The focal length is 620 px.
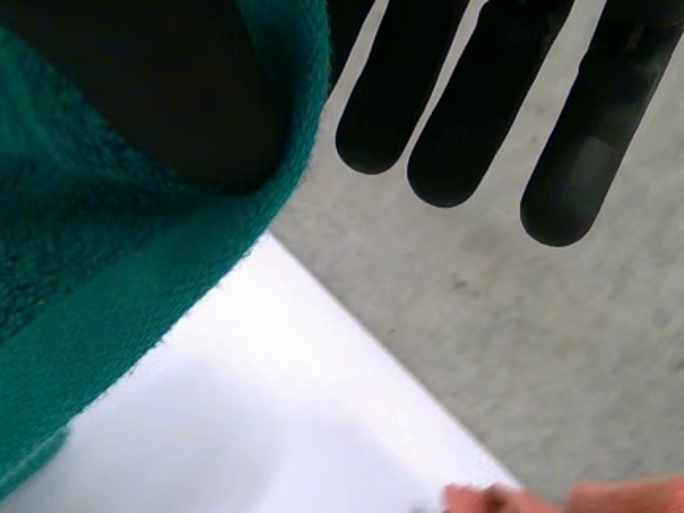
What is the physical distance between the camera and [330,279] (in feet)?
2.200

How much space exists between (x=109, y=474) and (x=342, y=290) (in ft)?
1.327

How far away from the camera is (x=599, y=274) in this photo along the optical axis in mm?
611

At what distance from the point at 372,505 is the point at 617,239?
0.358 metres

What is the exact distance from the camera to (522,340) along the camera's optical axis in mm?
640

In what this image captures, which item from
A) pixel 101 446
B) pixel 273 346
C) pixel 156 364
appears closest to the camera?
pixel 101 446

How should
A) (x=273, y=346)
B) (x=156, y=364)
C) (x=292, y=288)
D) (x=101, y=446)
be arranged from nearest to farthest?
(x=101, y=446) → (x=156, y=364) → (x=273, y=346) → (x=292, y=288)

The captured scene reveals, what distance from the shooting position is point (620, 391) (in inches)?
24.74

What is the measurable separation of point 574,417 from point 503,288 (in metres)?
0.155

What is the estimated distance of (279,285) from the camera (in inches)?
23.16

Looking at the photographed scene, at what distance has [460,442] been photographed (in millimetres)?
629

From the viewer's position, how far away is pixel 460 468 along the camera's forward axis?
0.579m

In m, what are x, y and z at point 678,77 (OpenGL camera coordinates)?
(0.316, 0.168, -0.562)

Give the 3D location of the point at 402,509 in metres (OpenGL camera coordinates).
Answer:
(0.043, -0.179, -0.447)

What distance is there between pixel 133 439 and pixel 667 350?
20.52 inches

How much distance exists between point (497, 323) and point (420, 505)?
232 mm

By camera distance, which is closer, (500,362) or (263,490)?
(263,490)

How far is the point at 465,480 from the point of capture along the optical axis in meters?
0.566

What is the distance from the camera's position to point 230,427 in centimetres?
37.3

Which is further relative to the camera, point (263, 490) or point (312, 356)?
point (312, 356)

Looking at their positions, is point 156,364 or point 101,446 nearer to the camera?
point 101,446

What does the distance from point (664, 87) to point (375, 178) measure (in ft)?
0.952

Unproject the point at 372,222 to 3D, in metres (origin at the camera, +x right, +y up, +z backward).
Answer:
(0.033, 0.036, -0.649)
